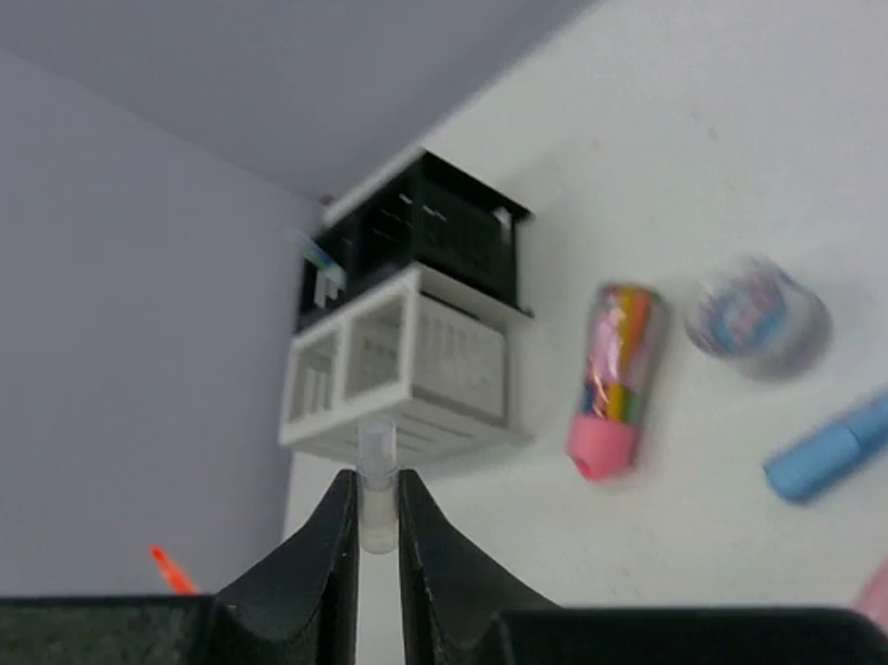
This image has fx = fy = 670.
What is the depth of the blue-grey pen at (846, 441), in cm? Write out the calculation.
True size ≈ 2.6 cm
Opposite edges: (832, 420), (861, 464)
Size in pixels = √((861 - 832)² + (464 - 420)²) = 53 px
Distance from the camera = focal length · true size / size in pixels = 670 · 2.6 / 53 = 32.9 cm
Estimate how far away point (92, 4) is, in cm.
71.7
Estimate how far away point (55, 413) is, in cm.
75.1
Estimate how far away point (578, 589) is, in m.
0.474
